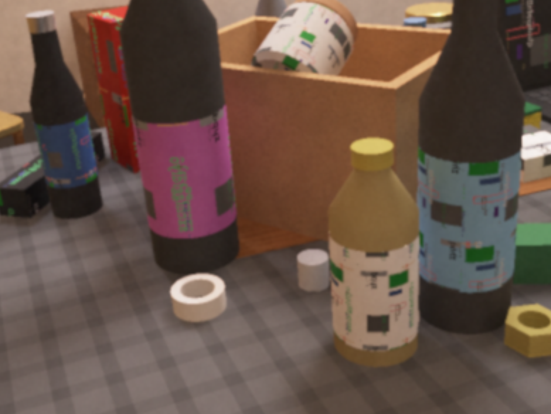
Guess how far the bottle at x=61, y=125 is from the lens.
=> 0.813 metres.
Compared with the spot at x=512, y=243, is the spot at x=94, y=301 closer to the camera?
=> No.
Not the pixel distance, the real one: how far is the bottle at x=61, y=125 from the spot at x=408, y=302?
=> 0.437 metres.
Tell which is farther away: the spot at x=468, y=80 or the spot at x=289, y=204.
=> The spot at x=289, y=204.
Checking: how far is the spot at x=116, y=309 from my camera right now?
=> 0.688 metres.
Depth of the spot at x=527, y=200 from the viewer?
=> 0.830 metres.
